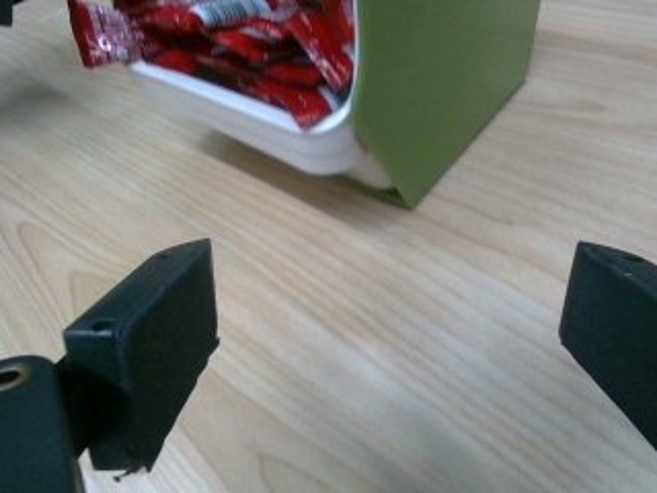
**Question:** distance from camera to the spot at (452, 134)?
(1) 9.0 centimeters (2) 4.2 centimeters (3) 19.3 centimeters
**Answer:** (3)

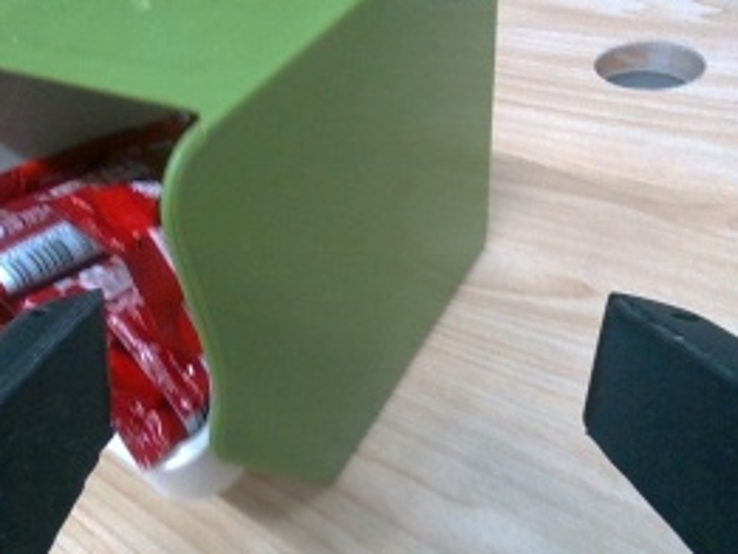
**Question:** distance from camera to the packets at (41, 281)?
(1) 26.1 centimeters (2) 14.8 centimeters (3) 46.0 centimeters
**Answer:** (2)

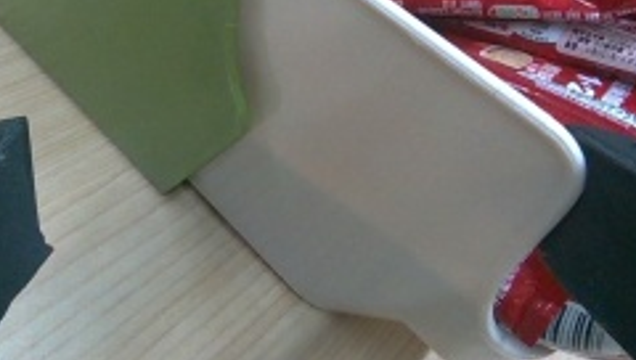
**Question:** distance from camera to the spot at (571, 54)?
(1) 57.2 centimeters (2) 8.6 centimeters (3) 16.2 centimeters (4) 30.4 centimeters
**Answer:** (3)

